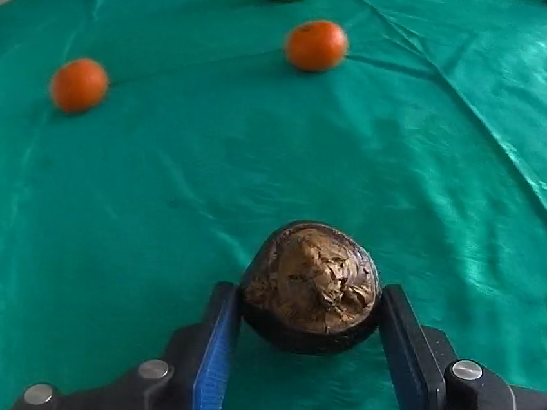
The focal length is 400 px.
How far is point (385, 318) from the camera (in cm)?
10.4
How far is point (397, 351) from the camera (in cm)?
9.1
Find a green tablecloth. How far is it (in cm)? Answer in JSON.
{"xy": [505, 185], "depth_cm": 17.2}
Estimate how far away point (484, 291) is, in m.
0.138
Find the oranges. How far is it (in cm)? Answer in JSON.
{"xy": [315, 45], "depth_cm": 21.1}
